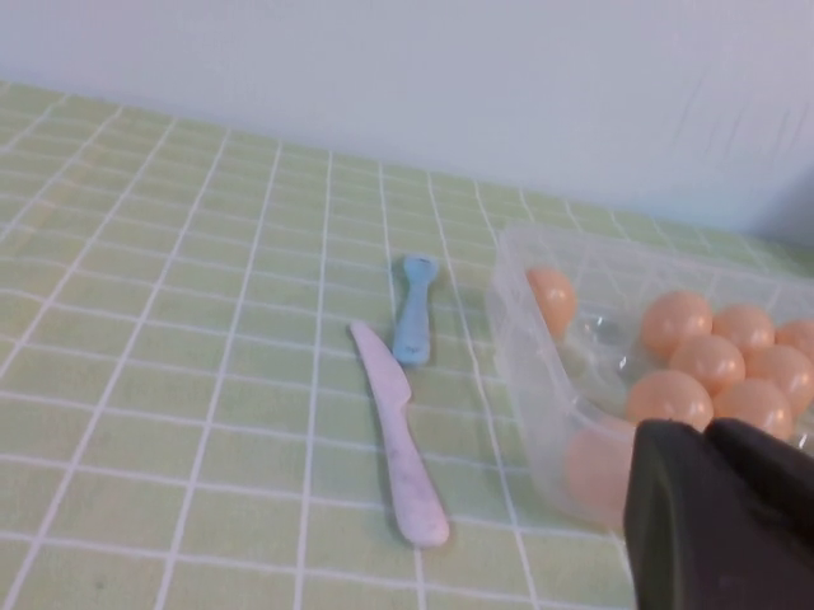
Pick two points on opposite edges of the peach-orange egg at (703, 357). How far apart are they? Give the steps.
Actual span ≈ 4.4 cm
Edges: (681, 342), (738, 381)
Span in pixels = √((738 - 681)² + (381 - 342)²) = 69 px
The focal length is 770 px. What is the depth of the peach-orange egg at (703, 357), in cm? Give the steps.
Depth = focal length × actual span / span in pixels = 770 × 4.4 / 69 = 49.1 cm
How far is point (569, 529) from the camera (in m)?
0.36
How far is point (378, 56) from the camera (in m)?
0.72
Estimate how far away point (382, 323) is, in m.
0.49
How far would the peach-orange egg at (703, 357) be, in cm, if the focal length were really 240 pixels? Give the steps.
Depth = focal length × actual span / span in pixels = 240 × 4.4 / 69 = 15.3 cm
